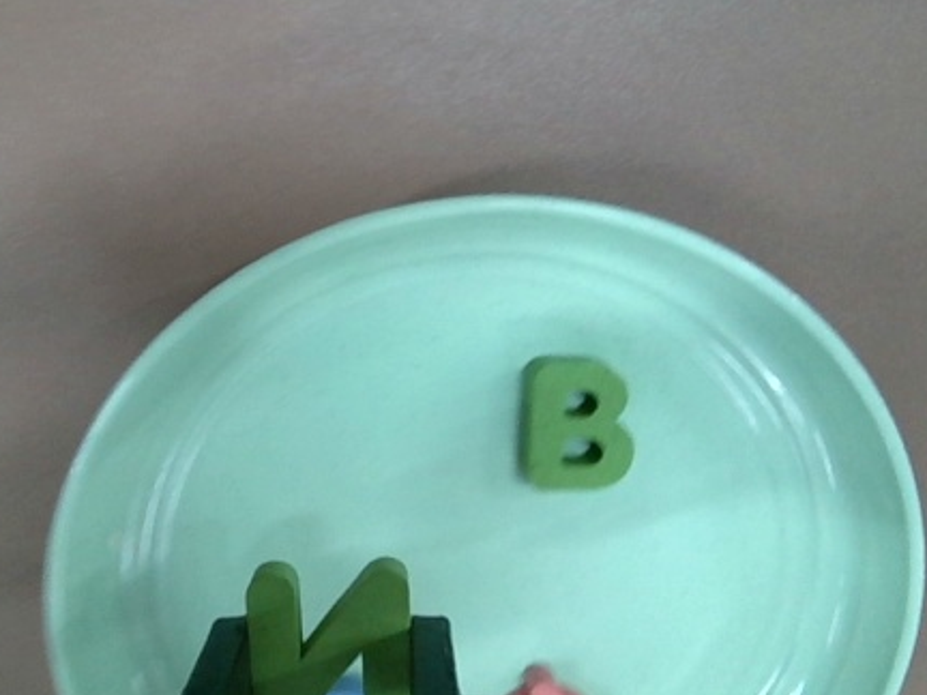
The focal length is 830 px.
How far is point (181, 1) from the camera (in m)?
0.17
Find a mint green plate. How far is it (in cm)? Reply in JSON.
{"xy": [320, 421], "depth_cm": 19.7}
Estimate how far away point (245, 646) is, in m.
0.15
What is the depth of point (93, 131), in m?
0.18
